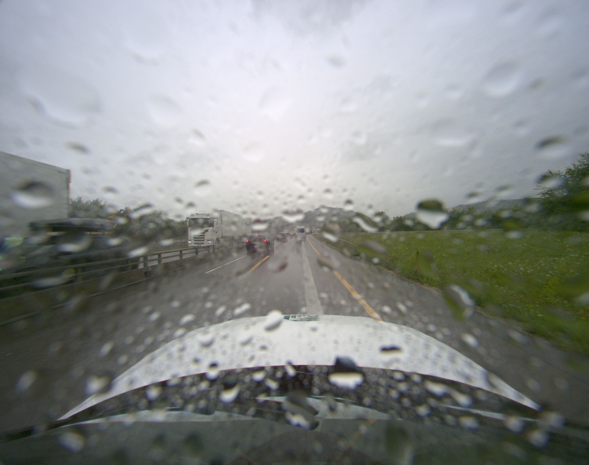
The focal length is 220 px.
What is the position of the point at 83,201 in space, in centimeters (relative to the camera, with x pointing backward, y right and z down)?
(-902, -881, -119)

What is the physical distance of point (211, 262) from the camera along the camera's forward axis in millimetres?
12746

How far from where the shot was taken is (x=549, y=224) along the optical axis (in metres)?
28.5

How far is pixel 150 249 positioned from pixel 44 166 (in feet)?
14.5

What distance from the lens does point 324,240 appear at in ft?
116

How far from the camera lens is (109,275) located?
604 centimetres

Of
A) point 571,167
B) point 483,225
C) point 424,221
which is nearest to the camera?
point 571,167

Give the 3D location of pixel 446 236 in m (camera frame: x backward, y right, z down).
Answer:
(-23.54, 15.76, 0.60)

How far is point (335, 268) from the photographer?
894cm

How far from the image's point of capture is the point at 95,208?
29.5ft

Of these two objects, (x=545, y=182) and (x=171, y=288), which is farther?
(x=545, y=182)

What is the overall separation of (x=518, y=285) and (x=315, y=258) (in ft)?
26.8

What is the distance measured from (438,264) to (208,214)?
66.4ft

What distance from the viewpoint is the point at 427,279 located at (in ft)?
22.0

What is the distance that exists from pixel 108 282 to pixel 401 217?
6634 cm

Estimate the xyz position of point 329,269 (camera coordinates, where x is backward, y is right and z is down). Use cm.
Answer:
(-868, 122, 151)

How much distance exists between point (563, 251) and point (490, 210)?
45447 mm

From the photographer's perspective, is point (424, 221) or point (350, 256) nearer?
point (350, 256)

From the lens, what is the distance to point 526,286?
656cm

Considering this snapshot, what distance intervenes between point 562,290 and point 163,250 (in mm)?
12276

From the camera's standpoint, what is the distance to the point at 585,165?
27.4m

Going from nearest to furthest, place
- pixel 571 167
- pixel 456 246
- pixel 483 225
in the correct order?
pixel 456 246 → pixel 571 167 → pixel 483 225

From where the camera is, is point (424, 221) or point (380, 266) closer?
point (380, 266)
